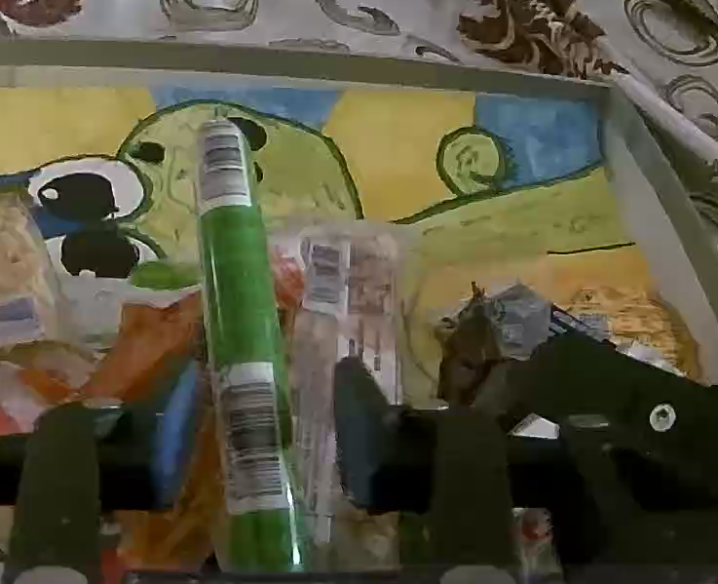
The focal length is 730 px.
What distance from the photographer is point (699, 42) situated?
0.393 m

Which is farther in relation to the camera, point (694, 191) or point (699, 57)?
point (699, 57)

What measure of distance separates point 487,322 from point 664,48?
0.910 feet

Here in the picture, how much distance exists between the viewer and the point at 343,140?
12.95 inches

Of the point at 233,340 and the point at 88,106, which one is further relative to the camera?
the point at 88,106

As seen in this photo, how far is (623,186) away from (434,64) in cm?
11.0

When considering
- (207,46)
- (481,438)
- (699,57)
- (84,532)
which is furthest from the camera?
(699,57)

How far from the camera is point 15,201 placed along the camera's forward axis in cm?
25.5

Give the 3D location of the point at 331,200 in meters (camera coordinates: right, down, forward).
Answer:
(-0.011, -0.039, 0.307)

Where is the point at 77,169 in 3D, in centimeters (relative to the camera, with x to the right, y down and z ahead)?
(-12.2, -5.2, 29.7)

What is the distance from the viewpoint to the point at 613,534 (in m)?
0.073

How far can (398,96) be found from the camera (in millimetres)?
343

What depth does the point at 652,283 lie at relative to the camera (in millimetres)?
300

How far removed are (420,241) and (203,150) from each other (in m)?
0.122

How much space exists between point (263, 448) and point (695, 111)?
0.342 meters

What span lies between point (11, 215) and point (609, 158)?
0.900ft

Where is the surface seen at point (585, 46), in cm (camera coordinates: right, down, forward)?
(12.6, -12.9, 36.9)

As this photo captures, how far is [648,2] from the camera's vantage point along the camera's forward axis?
1.358 feet

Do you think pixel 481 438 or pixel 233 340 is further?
pixel 233 340

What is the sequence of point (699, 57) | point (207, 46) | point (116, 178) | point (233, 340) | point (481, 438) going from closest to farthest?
1. point (481, 438)
2. point (233, 340)
3. point (116, 178)
4. point (207, 46)
5. point (699, 57)

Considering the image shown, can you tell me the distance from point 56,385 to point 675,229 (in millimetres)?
252

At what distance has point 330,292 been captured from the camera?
0.757ft

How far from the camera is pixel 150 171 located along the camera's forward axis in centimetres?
30.2
